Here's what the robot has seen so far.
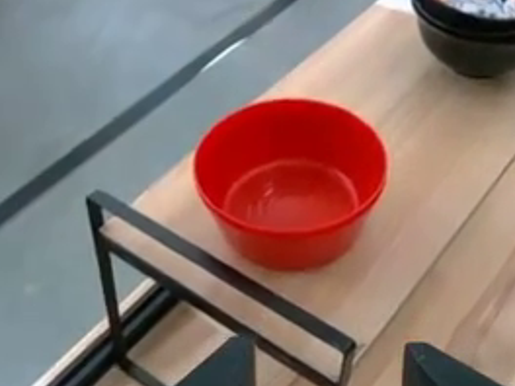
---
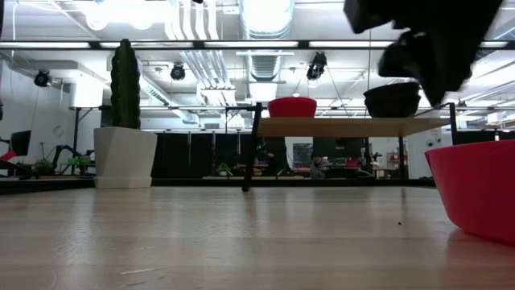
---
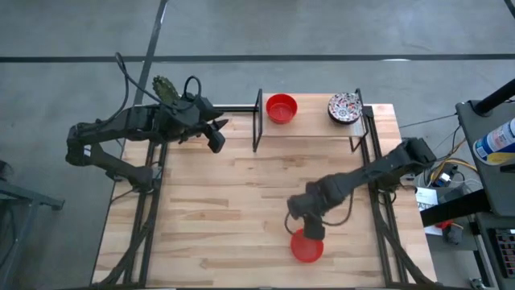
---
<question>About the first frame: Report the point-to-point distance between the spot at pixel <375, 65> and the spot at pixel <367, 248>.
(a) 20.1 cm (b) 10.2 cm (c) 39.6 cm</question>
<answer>(a)</answer>
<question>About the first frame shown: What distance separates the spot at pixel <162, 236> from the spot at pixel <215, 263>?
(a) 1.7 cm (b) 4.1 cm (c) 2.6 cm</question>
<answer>(b)</answer>
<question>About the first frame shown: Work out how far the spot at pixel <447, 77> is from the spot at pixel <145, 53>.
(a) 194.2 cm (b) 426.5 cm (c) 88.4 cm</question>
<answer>(a)</answer>
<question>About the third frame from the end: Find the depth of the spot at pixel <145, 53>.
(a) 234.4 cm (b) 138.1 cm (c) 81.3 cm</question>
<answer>(a)</answer>
